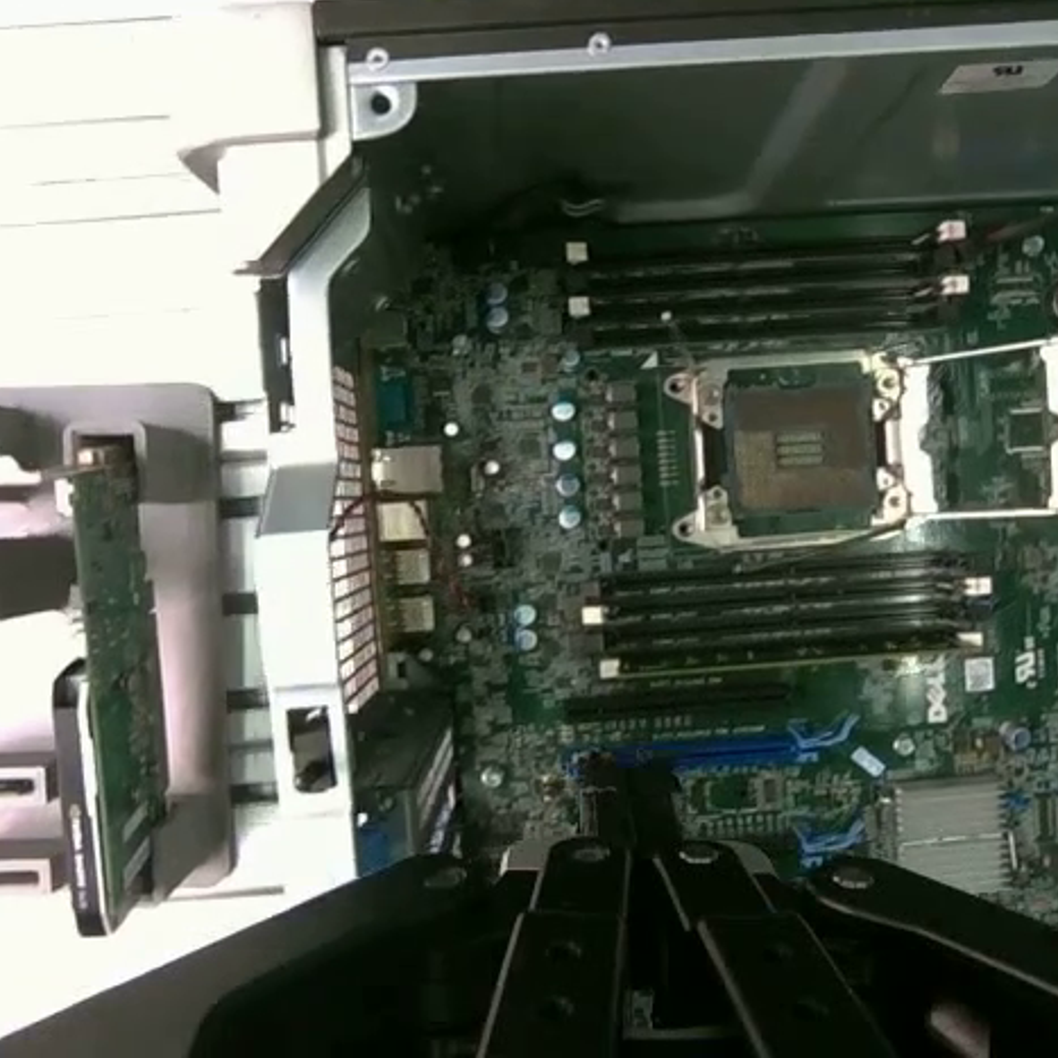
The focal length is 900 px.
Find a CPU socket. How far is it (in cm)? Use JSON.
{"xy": [794, 433], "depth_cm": 34.9}
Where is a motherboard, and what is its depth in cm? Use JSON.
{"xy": [764, 513], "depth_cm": 35.1}
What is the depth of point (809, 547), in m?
0.352
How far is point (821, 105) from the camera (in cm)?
25.5
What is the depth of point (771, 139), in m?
0.281
